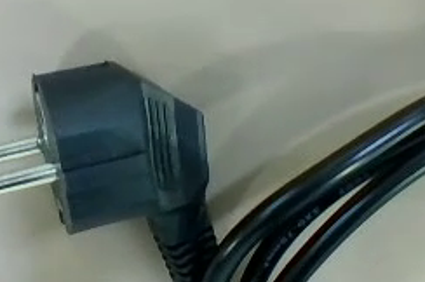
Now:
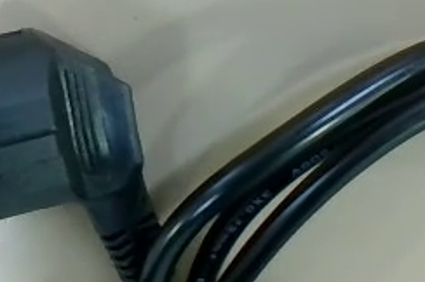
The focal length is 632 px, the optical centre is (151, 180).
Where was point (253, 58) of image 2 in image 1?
[295, 99]
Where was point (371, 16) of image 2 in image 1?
[397, 70]
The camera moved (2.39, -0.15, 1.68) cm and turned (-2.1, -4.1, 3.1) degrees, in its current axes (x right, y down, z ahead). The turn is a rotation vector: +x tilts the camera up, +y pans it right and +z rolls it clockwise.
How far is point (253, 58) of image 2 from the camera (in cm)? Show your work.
In image 1: (295, 99)
Lens distortion: small
With the camera's turn undone = (295, 99) rotated by (2.1, 4.1, -3.1) degrees = (339, 64)
Shift in x = 339 - 253 = 86 px
Pixels from centre = 339 - 151 = 188 px
Depth = (focal length * move right - pixels from centre * move ahead) / shift = (632 * 2.39 - 188 * 1.68) / 86 = (1510.48 - 315.84) / 86 = 1194.64 / 86 = 13.9 cm
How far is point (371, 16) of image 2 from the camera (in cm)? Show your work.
In image 1: (397, 70)
Lens distortion: too large to triangulate
Depth by eye ~ 13.1 cm
